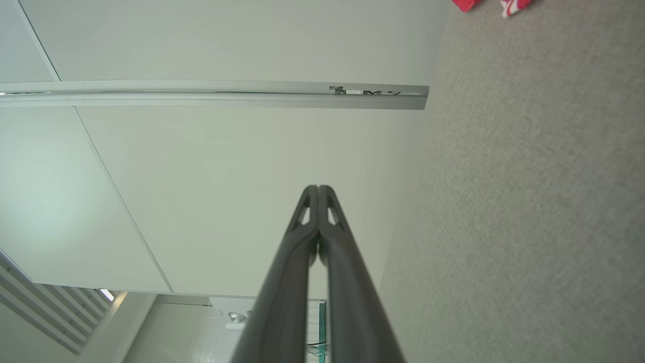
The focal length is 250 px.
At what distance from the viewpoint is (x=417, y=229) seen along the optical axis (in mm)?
364

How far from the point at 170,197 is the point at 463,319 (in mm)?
928

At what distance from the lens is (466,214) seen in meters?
0.237

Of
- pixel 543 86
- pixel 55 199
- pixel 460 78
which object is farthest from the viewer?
pixel 55 199

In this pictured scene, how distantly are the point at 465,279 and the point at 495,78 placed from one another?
0.185m

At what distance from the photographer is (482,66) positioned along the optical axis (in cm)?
22.1

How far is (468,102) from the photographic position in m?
0.242

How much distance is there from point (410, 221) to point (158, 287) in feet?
4.363

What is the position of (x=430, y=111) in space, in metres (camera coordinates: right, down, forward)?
(0.153, -0.094, 0.344)

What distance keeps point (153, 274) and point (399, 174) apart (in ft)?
3.958

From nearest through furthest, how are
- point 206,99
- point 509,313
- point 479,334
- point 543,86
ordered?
point 543,86
point 509,313
point 479,334
point 206,99

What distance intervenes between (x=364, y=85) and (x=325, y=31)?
0.515ft

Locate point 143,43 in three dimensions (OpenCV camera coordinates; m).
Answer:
(-0.434, -0.331, 0.587)

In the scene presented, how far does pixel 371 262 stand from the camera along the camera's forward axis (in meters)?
1.033

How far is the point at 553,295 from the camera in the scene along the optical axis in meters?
0.147

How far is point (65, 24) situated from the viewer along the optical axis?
559 mm

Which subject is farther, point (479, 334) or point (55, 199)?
point (55, 199)

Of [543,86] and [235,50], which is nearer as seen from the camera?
[543,86]

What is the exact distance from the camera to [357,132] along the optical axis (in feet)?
2.323

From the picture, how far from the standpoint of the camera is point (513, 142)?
7.13 inches

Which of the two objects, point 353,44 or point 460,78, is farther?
point 353,44

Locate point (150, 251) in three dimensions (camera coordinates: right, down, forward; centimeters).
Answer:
(-73.8, 31.8, 105.3)

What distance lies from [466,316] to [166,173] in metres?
0.884
